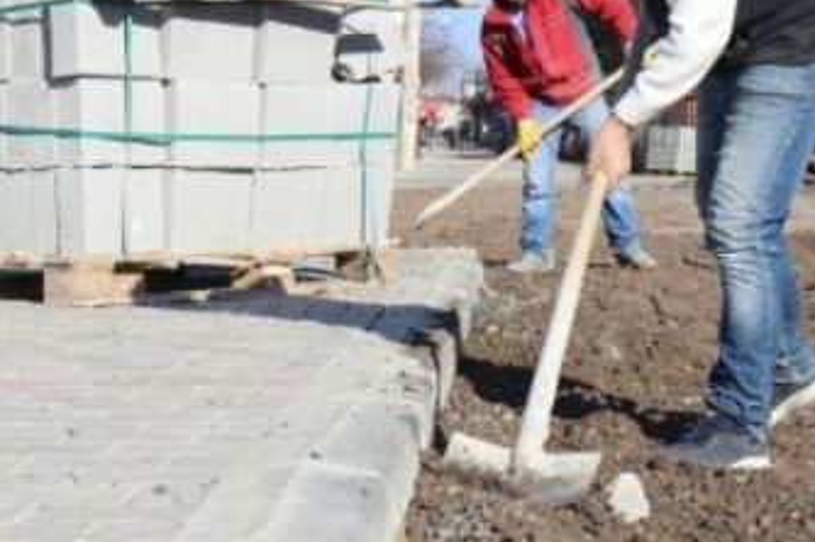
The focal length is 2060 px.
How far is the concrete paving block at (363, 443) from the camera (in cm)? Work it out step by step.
Edges: (312, 451), (414, 487)
Physical size ≈ 25.1 cm
Apparent size = sqrt((414 - 312)^2 + (487 - 451)^2) = 108 px
Depth = focal length * physical size / apparent size = 2060 * 25.1 / 108 = 478.8 cm
